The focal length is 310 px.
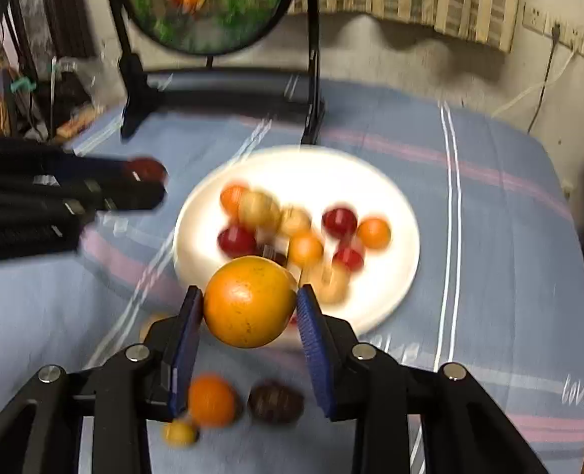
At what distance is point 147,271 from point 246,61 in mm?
1044

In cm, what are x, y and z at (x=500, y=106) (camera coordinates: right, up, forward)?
(75.1, 42.9, 83.2)

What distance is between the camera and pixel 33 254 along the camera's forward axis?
0.247 feet

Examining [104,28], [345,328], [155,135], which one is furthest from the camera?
[104,28]

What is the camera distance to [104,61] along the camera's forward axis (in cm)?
93.9

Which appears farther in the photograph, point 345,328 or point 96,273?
point 96,273

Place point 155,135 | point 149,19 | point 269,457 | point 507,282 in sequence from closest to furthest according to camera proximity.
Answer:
point 269,457 < point 507,282 < point 149,19 < point 155,135

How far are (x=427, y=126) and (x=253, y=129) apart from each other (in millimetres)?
292

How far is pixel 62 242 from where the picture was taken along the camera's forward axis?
0.08m

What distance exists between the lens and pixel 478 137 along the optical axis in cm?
43.7

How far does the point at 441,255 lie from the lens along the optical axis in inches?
12.32

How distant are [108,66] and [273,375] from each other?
132.5 centimetres

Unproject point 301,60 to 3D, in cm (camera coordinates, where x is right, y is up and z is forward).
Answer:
(5.2, 64.3, 100.4)

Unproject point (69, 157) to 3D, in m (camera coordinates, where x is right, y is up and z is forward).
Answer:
(-0.124, 0.044, 0.137)

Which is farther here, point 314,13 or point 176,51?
point 176,51

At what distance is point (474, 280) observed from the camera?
28.9cm

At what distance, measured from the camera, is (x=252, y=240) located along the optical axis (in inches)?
11.74

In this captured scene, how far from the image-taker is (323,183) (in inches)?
14.92

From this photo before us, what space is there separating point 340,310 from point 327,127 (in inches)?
12.21

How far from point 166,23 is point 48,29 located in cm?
131.2

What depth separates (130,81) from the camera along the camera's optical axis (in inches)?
17.93

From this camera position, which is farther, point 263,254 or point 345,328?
point 263,254

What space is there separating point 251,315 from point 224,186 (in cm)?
28.4
